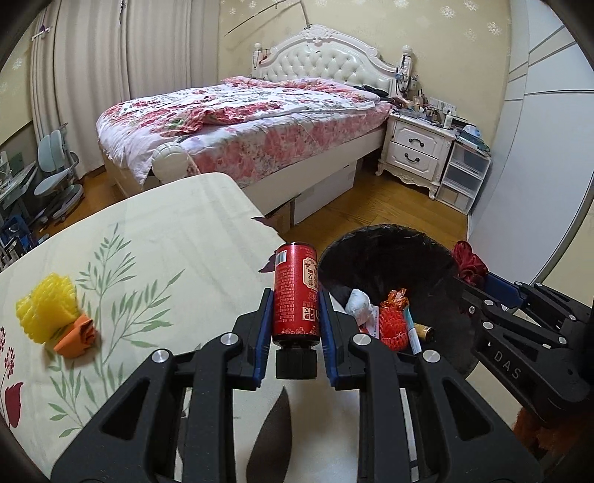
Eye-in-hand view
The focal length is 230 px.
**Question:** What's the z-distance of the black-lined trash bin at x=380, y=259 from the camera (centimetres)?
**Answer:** Depth: 38.0 centimetres.

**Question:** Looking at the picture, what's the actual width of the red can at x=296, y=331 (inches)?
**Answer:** The red can at x=296, y=331: about 0.8 inches.

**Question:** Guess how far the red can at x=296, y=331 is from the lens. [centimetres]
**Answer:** Approximately 9.6 centimetres.

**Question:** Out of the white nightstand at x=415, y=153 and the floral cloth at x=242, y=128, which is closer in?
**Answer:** The floral cloth is closer to the camera.

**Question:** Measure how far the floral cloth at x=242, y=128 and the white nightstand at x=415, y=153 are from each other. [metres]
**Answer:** About 1.388 metres apart.

